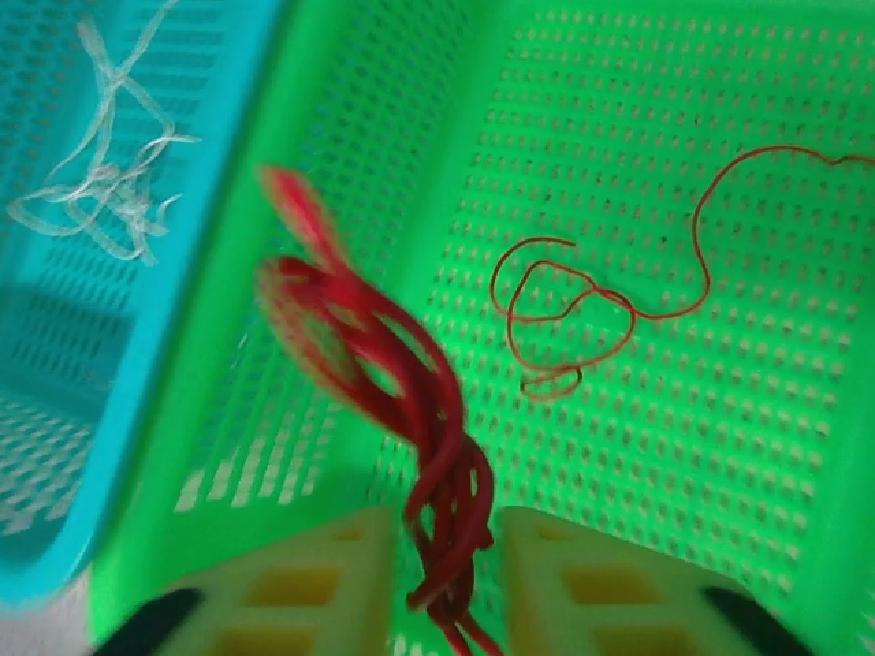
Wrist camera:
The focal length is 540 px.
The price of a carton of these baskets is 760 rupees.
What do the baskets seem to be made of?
They seem to be made of plastic.
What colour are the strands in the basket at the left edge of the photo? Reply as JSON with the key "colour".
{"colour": "white"}
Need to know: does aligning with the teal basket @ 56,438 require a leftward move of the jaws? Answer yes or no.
yes
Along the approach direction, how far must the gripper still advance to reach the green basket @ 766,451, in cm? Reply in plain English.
That'd be 9.3 centimetres.
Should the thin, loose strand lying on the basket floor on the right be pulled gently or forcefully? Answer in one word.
Gently
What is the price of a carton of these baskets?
A carton of these baskets costs 760 rupees.
